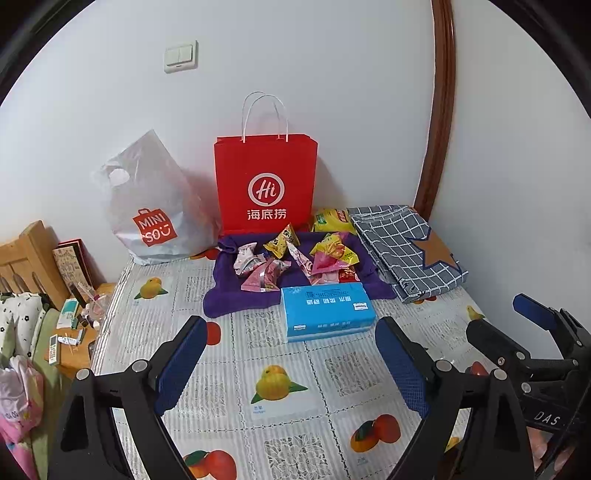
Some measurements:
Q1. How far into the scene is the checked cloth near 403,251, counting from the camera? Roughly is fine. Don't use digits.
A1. Fifty-six centimetres.

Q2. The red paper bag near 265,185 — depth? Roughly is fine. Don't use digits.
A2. Fifty centimetres.

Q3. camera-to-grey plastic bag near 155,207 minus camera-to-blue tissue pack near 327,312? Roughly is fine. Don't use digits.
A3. Six centimetres.

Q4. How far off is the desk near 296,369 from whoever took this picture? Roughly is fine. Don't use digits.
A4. Thirty-three centimetres.

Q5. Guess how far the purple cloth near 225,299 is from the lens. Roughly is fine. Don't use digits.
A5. Forty-one centimetres.

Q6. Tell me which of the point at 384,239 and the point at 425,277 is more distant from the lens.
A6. The point at 384,239.

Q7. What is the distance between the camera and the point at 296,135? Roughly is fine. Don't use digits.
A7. Fifty-three centimetres.

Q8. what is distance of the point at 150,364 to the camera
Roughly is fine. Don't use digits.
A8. Seven centimetres.

